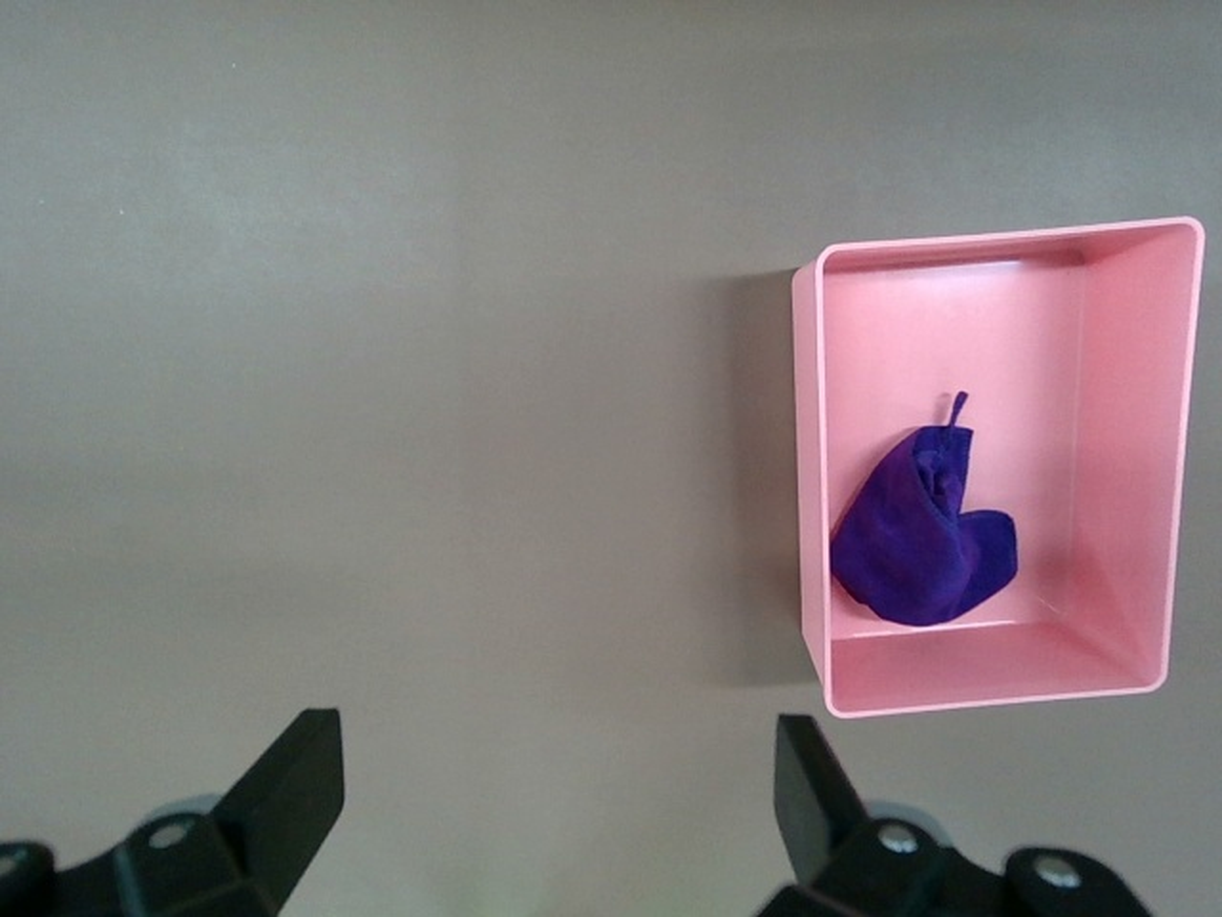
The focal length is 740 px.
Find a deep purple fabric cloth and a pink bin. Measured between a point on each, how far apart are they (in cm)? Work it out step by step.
Deep purple fabric cloth: pixel (913, 558), depth: about 53.8 cm
Pink bin: pixel (1062, 325), depth: about 56.0 cm
Gap across the image: about 21.4 cm
Depth gap = 56.0 - 53.8 = 2.2 cm
Straight-line distance = sqrt(gap across the image^2 + depth gap^2) = sqrt(21.4^2 + 2.2^2) = 21.5 cm
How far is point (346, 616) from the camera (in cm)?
60.1
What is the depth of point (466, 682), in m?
0.61
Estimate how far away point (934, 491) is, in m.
0.56
